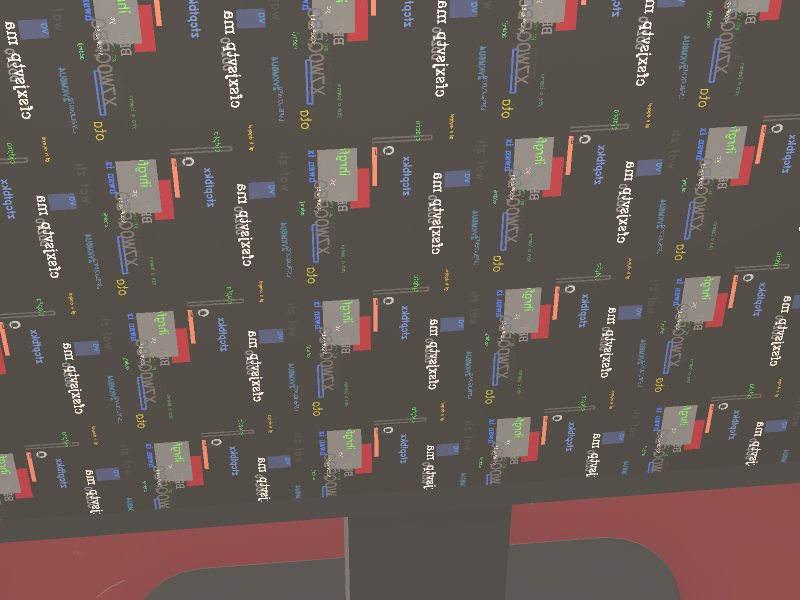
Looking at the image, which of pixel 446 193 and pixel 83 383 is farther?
pixel 83 383

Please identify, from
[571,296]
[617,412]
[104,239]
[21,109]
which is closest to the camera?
[21,109]

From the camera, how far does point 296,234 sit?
0.44 meters

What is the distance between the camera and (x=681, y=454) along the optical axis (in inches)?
20.20

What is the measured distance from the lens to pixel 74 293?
1.455 feet

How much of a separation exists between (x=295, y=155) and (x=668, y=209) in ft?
0.35

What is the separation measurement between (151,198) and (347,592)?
208 millimetres

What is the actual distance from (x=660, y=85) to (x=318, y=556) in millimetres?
323

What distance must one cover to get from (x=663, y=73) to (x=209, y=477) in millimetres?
189

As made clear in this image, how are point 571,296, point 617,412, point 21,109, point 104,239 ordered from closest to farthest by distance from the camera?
point 21,109, point 104,239, point 571,296, point 617,412

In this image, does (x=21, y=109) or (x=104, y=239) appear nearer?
(x=21, y=109)

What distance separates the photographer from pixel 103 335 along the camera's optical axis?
0.46m

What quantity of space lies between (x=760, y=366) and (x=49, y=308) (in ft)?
0.70

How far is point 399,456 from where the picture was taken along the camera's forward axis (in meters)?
0.50

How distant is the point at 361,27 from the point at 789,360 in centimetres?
18.0

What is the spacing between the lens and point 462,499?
0.52 meters

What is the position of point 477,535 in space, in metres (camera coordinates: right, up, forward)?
(0.026, -0.080, 0.544)

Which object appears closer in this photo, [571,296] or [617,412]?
[571,296]

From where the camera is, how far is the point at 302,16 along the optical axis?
0.39m

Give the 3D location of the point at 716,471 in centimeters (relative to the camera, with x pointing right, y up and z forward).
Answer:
(10.3, -5.6, 52.1)

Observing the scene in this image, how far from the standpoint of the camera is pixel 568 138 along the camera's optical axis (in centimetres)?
42.6

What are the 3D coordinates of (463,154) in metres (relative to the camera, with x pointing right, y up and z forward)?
(0.017, 0.039, 0.426)

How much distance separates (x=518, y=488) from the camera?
51.6 centimetres
